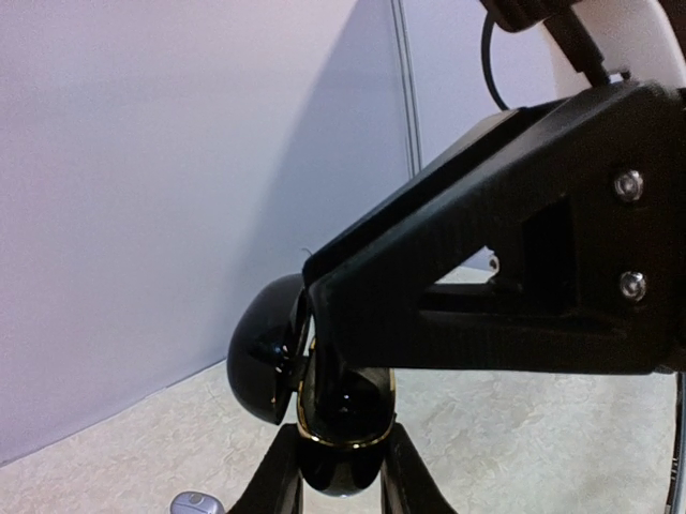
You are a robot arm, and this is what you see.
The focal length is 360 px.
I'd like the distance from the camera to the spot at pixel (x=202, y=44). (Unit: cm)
about 53.7 cm
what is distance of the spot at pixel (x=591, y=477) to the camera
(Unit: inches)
about 11.3 in
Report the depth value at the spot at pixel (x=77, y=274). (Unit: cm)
about 45.7 cm
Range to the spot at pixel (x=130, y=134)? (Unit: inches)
about 19.1 in
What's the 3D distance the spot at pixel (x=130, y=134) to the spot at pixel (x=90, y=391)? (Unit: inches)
about 16.7 in
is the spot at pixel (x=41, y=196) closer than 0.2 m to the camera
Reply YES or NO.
NO
